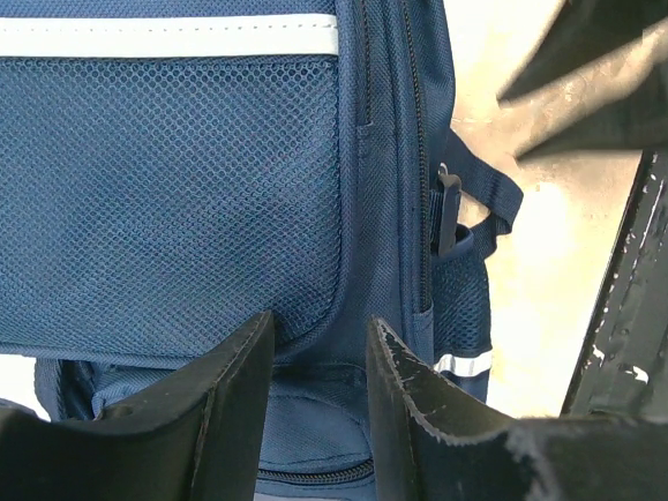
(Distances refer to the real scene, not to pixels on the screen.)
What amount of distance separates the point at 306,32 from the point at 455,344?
0.172 meters

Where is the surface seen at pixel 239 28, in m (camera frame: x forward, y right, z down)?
(0.127, -0.027, -0.063)

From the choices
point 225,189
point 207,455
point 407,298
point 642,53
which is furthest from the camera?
point 642,53

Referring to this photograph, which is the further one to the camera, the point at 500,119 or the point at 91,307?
the point at 500,119

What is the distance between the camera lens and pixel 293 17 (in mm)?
126

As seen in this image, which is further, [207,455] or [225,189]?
[225,189]

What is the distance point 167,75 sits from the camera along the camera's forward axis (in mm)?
132

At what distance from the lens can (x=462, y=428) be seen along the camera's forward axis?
0.064 metres

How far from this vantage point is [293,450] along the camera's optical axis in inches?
6.88

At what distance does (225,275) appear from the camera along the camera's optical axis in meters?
0.147

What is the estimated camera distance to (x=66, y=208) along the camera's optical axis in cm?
14.6

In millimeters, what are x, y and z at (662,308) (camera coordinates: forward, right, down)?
(286, 215, 38)

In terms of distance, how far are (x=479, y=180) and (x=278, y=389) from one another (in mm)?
200

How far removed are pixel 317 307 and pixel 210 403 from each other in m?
0.071

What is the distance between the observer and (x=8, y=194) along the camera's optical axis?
14.7 cm

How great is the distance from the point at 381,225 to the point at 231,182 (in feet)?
0.168

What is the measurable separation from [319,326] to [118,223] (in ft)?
0.238

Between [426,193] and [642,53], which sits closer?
[426,193]

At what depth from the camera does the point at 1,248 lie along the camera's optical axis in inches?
5.98

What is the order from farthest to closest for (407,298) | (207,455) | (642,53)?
(642,53)
(407,298)
(207,455)

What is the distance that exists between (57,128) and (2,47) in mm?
26

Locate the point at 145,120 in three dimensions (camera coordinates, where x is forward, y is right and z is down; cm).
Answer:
(13.6, -5.6, -3.9)

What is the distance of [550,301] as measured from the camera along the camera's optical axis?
0.993 ft
